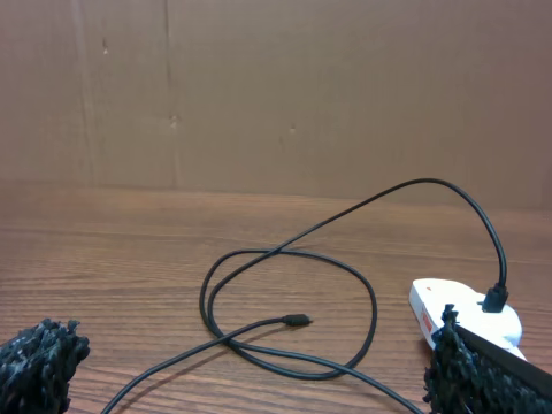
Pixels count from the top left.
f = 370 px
### A person stands in front of the camera, facing it. Which of their hands, left or right, is farther from the white adapter?
right

### Which way does the white adapter travel if it's shoved outward, away from the photo's middle, left or right?
right

